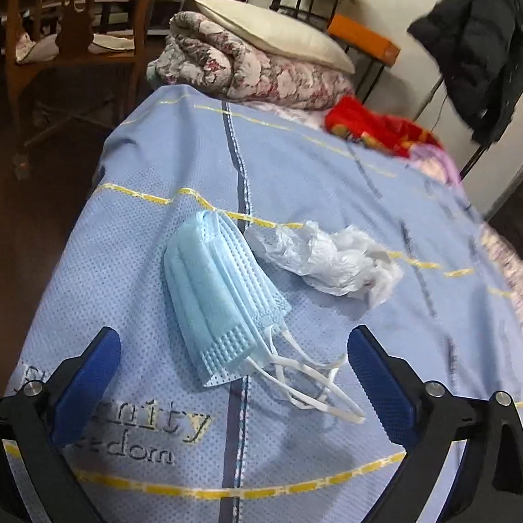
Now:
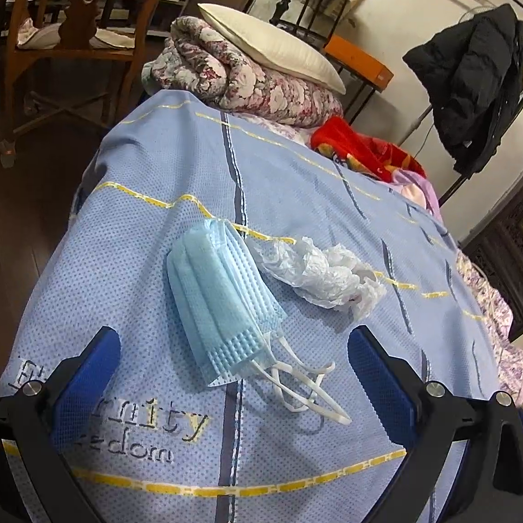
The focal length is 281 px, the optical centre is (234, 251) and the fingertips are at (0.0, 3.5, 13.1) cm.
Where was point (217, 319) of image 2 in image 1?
[207, 316]
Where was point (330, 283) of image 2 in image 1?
[339, 269]
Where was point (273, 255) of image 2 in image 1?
[276, 243]
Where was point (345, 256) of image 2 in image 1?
[356, 239]
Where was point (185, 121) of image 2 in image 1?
[184, 114]
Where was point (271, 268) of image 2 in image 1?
[275, 257]
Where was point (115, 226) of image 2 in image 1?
[113, 227]
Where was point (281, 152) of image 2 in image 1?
[289, 136]
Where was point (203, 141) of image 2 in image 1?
[202, 133]
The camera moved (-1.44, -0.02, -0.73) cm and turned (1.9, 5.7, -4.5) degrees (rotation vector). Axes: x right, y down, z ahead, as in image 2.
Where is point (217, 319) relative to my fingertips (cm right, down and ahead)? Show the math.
Match in image 1: (207, 316)
Lens distortion: small
Without the rotation = (207, 316) rotated by (-1.9, -5.7, 4.5) degrees = (173, 324)
Disparity in x = 173 − 217 = -44 px
Pixels from centre = 173 − 234 = -61 px
Depth = (focal length × move right − pixels from centre × move ahead) / disparity = (281 × (-1.44) − (-61) × (-0.73)) / (-44) = (-404.64 − 44.53) / (-44) = -449.17 / (-44) = 10.2 cm
Right of the camera = (x − centre x) × depth / focal length = (217 − 234) × 10.2 / 281 = -0.6 cm
Down from the camera = (y − centre y) × depth / focal length = (319 − 251) × 10.2 / 281 = 2.5 cm
From the fingertips = (right, down, depth) − fingertips = (-0.6, 2.5, 10.2) − (0.0, 3.5, 13.1) = (-0.6, -1.0, -2.9) cm
Would the fingertips close on that exact spot? maybe
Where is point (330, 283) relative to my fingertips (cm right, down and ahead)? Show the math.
Match in image 1: (339, 269)
Lens distortion: small
Without the rotation = (339, 269) rotated by (-1.9, -5.7, 4.5) degrees = (306, 285)
Disparity in x = 306 − 330 = -24 px
Pixels from centre = 306 − 234 = 72 px
Depth = (focal length × move right − pixels from centre × move ahead) / disparity = (281 × (-1.44) − 72 × (-0.73)) / (-24) = (-404.64 − (-52.56)) / (-24) = -352.08 / (-24) = 14.7 cm
Right of the camera ≈ 5.3 cm
Down from the camera ≈ 1.8 cm
From the fingertips = (right, down, depth) − fingertips = (5.3, 1.8, 14.7) − (0.0, 3.5, 13.1) = (5.3, -1.7, 1.6) cm
Would the fingertips close on that exact spot? no
